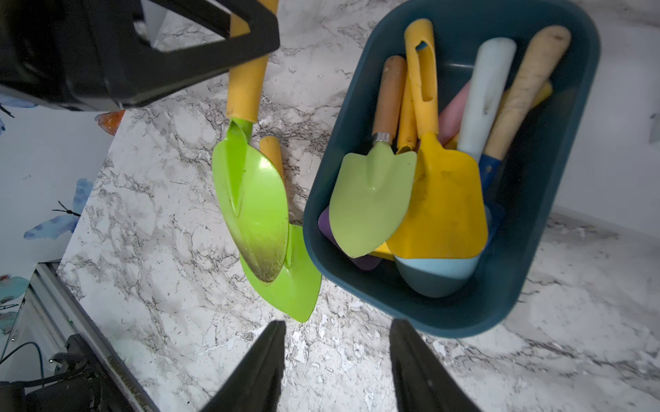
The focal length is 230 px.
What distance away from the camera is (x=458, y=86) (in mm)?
237

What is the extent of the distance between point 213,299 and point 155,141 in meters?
0.288

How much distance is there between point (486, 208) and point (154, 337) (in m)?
0.449

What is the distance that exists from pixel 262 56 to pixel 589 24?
21.3 centimetres

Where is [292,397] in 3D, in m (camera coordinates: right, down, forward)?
(-0.042, 0.195, 0.251)

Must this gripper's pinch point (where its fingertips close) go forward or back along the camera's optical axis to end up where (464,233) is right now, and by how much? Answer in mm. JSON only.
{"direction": "forward", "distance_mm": 66}

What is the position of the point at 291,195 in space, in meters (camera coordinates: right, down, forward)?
(-0.049, -0.011, 0.291)

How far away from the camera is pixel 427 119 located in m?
0.201

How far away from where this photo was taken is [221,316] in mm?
299

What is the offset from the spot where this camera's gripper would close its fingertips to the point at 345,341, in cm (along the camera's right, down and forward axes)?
(1.4, 8.2, 14.6)

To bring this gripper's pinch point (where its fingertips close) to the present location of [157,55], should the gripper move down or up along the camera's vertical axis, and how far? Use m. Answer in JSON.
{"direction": "up", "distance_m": 0.100}

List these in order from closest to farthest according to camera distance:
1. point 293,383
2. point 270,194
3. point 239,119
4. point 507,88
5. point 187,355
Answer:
point 239,119, point 270,194, point 507,88, point 293,383, point 187,355

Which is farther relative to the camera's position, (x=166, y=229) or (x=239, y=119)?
(x=166, y=229)

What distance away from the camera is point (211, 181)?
1.125 feet

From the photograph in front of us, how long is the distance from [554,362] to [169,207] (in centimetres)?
48.4

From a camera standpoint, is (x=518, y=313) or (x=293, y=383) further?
(x=293, y=383)

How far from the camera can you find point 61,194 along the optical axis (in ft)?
1.571

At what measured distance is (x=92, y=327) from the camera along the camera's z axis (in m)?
0.389

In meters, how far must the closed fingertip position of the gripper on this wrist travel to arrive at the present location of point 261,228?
0.093

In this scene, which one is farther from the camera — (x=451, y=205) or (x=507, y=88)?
(x=507, y=88)

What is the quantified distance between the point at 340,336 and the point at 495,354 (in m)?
0.138

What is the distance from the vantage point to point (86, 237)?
1.433 ft

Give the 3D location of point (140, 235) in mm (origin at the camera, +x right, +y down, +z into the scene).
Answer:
(-315, 48, 383)

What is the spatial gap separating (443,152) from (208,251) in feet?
1.027

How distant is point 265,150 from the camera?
0.286 metres

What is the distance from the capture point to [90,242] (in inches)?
16.90

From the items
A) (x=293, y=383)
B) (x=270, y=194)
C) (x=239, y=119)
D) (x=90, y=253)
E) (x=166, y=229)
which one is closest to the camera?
(x=239, y=119)
